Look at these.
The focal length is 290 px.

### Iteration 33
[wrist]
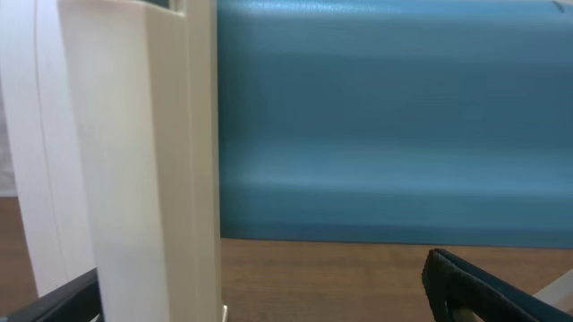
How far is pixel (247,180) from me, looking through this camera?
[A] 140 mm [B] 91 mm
[B]

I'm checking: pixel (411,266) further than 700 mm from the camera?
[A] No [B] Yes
[A]

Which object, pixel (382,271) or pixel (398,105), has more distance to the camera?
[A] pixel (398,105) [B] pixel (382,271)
[B]


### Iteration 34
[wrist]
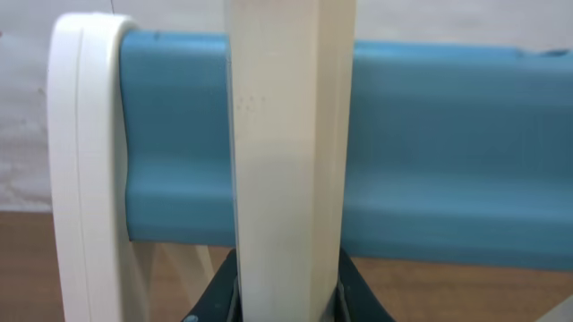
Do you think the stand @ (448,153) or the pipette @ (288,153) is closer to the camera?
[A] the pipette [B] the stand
[A]

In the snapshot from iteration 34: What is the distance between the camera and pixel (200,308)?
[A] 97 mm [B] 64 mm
[B]


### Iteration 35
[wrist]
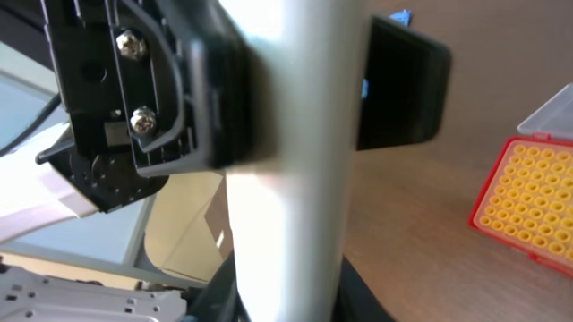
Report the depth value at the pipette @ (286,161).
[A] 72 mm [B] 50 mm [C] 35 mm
[B]

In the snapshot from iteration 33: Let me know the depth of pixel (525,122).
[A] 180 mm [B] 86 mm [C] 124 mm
[B]


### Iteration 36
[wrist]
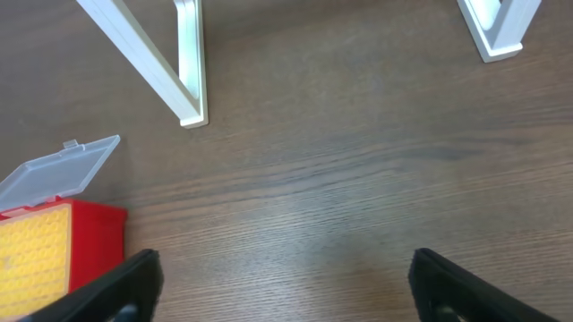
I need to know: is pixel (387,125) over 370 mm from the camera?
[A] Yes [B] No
[B]

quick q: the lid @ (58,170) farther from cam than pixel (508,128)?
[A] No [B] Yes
[B]

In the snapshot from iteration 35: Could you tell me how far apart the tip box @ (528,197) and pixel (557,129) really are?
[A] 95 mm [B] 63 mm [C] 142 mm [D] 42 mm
[B]

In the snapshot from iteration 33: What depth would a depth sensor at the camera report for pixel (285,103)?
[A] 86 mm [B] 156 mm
[A]

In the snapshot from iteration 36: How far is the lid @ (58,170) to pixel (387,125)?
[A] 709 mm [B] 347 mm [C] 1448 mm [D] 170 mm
[B]

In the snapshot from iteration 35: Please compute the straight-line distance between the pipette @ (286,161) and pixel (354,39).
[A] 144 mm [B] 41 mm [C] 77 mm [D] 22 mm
[D]

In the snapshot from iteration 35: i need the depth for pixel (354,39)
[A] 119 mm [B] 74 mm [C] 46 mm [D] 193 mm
[C]

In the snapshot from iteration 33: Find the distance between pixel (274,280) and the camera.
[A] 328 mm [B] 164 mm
[A]

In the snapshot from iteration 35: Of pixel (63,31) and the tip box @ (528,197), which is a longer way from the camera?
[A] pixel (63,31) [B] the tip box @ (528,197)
[B]

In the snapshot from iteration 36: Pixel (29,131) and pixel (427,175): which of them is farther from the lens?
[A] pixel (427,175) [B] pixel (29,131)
[B]

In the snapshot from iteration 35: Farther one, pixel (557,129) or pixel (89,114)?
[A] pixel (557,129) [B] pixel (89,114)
[A]

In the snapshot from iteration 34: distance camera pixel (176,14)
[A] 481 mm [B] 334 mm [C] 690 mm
[B]

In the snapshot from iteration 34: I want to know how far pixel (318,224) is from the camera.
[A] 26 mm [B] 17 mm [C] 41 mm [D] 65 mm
[D]

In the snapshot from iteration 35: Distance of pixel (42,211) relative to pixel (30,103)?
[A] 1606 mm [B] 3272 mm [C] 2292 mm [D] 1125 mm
[C]

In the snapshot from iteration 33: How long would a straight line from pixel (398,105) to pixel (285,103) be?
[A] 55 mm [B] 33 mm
[B]

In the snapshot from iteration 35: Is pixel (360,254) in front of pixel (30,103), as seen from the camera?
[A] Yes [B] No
[A]

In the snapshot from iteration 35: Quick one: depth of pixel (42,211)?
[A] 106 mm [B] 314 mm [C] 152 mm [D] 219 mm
[D]

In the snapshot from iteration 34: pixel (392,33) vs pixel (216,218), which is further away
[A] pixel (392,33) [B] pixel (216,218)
[A]

